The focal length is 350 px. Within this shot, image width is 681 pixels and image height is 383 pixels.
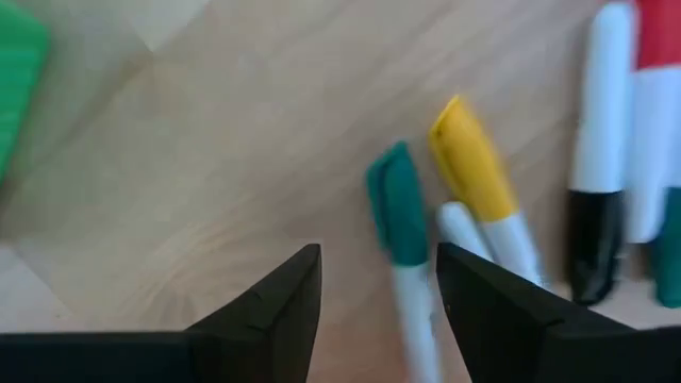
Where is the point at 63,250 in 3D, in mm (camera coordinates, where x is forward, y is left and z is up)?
(134, 110, -22)

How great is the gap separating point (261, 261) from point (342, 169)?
0.153 feet

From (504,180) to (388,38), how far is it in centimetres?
6.0

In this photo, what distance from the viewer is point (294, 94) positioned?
11.3 cm

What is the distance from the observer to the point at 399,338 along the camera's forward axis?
0.133m

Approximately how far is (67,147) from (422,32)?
0.130m

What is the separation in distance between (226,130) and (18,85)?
2.66 inches

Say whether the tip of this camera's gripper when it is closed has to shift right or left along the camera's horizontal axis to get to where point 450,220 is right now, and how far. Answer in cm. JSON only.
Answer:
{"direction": "right", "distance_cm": 2.6}

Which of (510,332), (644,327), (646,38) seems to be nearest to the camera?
(510,332)

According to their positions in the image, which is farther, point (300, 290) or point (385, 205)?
point (385, 205)

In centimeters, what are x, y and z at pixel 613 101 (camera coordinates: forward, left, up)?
(10.0, -7.9, 2.7)

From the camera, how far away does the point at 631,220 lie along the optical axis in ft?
0.352

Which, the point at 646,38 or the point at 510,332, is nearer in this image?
the point at 510,332

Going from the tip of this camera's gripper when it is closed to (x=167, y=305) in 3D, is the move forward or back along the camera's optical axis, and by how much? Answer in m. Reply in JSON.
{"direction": "forward", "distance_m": 0.028}

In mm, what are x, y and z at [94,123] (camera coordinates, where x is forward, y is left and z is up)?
(121, 88, 25)

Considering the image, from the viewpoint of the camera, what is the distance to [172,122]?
0.119 metres

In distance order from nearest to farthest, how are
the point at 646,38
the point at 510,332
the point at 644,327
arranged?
the point at 510,332, the point at 646,38, the point at 644,327

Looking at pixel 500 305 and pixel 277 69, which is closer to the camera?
pixel 500 305

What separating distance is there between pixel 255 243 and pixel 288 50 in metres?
0.068

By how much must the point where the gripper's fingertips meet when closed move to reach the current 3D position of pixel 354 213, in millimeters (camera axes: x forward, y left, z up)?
(12, 6, 13)

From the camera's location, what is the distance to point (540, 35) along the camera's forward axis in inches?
4.08

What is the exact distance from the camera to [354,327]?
133 mm

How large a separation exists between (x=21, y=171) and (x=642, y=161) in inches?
8.28

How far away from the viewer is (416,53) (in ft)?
0.353

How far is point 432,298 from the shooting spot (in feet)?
0.415

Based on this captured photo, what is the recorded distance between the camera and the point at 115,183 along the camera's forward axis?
0.126 meters

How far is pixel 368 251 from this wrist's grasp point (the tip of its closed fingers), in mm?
16
